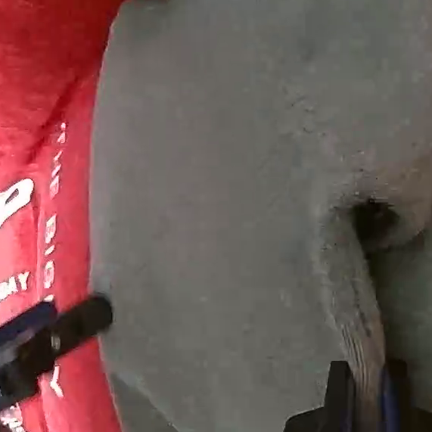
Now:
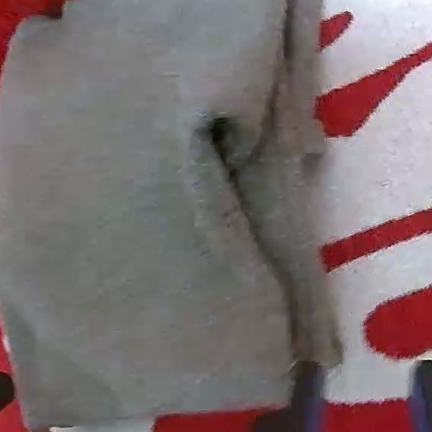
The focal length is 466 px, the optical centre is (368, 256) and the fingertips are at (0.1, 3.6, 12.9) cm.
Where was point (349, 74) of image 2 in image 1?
out of view
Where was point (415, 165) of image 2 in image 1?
out of view
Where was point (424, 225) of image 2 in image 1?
out of view
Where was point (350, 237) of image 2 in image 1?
out of view
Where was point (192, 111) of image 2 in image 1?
[335, 164]
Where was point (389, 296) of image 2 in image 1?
out of view
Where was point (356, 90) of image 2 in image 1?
out of view
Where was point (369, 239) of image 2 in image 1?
out of view
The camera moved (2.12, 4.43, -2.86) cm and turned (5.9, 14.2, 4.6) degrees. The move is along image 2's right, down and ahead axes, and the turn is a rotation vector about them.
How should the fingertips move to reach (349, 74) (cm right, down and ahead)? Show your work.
In image 1: out of view, so can't triangulate
Estimated depth ≈ 18.8 cm
Right of the camera ≈ -0.8 cm
Down from the camera ≈ -7.8 cm
From the fingertips = (right, down, depth) − fingertips = (-0.8, -7.8, 18.8) − (0.1, 3.6, 12.9) = (-0.9, -11.4, 5.9) cm
Would closing now pinch that exact spot? no
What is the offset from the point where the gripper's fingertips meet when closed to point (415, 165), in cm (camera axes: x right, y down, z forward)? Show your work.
In image 1: out of view, so can't triangulate
Estimated depth ≈ 17.4 cm
Right of the camera = (x − centre x) × depth ÷ focal length = (415 − 368) × 17.4 ÷ 466 = 1.8 cm
Down from the camera = (y − centre y) × depth ÷ focal length = (165 − 256) × 17.4 ÷ 466 = -3.4 cm
From the fingertips = (right, down, depth) − fingertips = (1.8, -3.4, 17.4) − (0.1, 3.6, 12.9) = (1.7, -7.0, 4.5) cm
Would closing now pinch that exact spot? no
